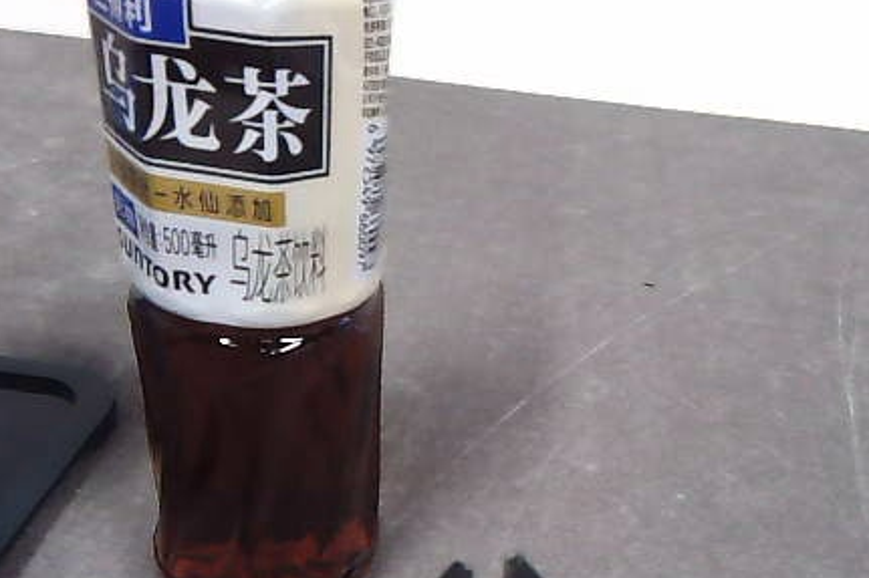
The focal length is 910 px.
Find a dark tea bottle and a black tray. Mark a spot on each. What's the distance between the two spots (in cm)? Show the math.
Dark tea bottle: at (240, 5), depth ≈ 16.1 cm
Black tray: at (21, 415), depth ≈ 31.2 cm
Gap across the image ≈ 14.0 cm
Depth gap = 31.2 - 16.1 = 15.1 cm
Straight-line distance = √(gap across the image² + depth gap²) = √(14.0² + 15.1²) = 20.6 cm
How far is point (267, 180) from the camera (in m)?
0.178
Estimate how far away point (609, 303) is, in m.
0.426
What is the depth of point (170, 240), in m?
0.187
